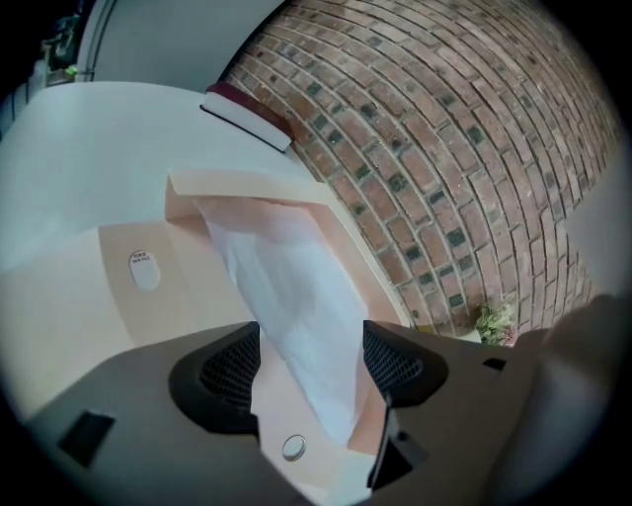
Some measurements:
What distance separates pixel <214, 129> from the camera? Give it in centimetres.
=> 21.3 centimetres
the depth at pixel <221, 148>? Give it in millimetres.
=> 208 millimetres
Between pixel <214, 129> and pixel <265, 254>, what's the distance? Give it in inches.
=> 11.1 inches
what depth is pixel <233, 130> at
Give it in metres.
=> 0.253 metres
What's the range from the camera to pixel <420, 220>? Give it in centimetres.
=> 34.5 centimetres
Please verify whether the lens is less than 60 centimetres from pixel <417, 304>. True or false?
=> true
